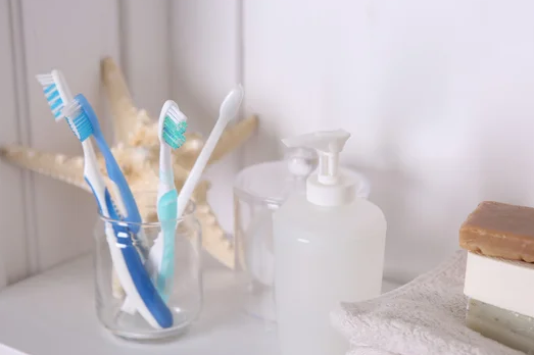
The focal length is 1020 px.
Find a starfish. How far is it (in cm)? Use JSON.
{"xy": [142, 160], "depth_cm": 73.5}
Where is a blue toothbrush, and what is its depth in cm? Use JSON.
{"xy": [106, 207], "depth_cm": 69.3}
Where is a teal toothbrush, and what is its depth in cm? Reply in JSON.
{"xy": [168, 190], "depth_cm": 68.2}
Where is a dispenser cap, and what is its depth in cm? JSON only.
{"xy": [327, 167], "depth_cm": 64.7}
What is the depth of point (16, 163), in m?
0.749
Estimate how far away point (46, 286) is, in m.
0.778
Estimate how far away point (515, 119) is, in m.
0.712
